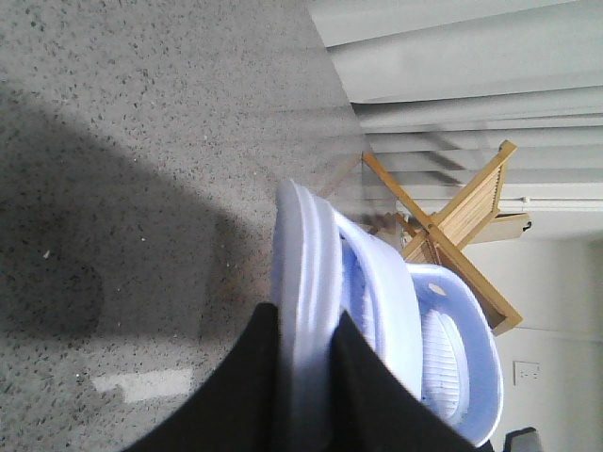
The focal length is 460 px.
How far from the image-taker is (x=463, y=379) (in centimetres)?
23.1

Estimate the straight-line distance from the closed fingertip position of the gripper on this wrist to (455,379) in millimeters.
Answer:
146

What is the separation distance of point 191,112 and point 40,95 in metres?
0.127

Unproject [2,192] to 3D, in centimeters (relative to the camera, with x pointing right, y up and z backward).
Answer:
(-12.8, 0.6, -20.1)

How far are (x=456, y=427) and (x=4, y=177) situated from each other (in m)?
0.236

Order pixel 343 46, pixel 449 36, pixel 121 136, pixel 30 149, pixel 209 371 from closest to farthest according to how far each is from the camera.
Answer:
1. pixel 30 149
2. pixel 121 136
3. pixel 209 371
4. pixel 449 36
5. pixel 343 46

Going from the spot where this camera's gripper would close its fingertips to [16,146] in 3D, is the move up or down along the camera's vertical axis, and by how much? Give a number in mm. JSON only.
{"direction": "up", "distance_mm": 60}

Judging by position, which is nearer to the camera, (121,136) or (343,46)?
(121,136)

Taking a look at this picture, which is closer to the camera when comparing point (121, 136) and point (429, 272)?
point (429, 272)

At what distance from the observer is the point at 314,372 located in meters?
0.092

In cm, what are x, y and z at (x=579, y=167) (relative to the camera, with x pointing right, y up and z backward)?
(59.4, 8.6, -100.3)

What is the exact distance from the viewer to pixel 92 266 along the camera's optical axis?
0.250m

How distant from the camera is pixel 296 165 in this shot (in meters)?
0.547

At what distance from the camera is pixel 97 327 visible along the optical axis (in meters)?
0.254

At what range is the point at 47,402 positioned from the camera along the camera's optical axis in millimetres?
224

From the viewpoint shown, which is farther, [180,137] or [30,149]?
[180,137]

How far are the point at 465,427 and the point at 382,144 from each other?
2.675ft

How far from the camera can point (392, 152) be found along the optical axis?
1.031 meters

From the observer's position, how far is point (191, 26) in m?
0.337

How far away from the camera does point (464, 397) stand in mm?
229

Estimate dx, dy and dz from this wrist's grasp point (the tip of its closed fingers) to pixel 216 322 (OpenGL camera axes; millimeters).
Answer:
(-69, -60, -259)

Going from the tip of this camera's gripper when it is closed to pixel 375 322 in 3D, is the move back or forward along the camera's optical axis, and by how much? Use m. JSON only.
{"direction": "forward", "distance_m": 0.024}

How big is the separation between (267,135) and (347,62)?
301mm

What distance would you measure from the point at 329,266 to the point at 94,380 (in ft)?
0.672

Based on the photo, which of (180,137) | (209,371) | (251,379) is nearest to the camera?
(251,379)

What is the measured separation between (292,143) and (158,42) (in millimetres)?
250

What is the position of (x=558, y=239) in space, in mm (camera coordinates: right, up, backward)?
(880, -111, -1610)
